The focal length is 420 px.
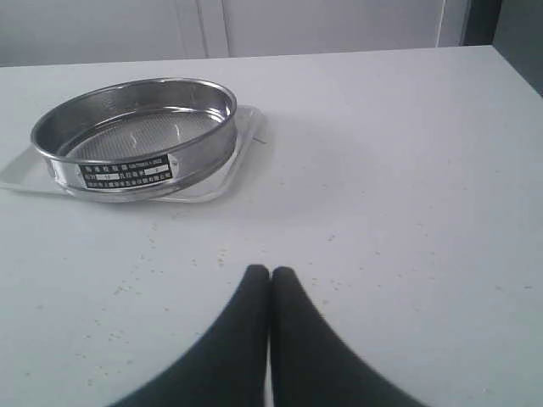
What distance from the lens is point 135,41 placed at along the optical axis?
858 millimetres

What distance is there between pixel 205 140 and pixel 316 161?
0.396ft

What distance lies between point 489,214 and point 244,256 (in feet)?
0.683

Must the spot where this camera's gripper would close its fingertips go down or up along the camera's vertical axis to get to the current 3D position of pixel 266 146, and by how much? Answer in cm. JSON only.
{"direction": "up", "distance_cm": 7.6}

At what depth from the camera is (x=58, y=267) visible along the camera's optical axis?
0.350 meters

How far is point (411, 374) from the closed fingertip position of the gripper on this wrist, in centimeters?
17.5

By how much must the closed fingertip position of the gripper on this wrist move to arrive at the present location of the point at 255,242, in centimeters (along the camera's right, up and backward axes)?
(-1.2, -1.7, -23.2)

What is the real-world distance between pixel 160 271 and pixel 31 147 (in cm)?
28.3

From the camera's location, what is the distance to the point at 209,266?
33.6 cm

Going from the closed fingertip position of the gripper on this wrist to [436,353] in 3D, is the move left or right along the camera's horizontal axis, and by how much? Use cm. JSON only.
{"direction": "right", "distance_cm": 10.3}

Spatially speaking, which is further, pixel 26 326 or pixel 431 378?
pixel 26 326

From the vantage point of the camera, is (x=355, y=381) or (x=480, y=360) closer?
(x=355, y=381)

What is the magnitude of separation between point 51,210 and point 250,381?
1.343 ft

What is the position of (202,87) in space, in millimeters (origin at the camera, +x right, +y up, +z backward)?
(-83, 118, -510)

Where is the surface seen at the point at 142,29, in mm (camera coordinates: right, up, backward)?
(-254, 311, -841)

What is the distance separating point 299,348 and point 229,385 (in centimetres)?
1.7

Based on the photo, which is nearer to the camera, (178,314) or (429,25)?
(178,314)

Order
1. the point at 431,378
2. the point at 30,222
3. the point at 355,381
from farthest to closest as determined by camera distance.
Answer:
1. the point at 30,222
2. the point at 431,378
3. the point at 355,381

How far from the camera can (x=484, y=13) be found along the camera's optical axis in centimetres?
74.0

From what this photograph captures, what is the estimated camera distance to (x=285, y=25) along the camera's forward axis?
32.09 inches

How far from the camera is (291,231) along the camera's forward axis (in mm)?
360

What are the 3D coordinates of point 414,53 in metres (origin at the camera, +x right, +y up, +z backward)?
(0.225, 0.205, -0.658)

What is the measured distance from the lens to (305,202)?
0.389 meters

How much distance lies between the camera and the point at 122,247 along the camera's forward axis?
0.363 m

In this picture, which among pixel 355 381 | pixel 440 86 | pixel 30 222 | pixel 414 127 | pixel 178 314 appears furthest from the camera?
pixel 440 86

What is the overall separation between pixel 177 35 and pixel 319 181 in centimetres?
57.1

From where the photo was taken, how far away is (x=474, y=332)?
10.58 inches
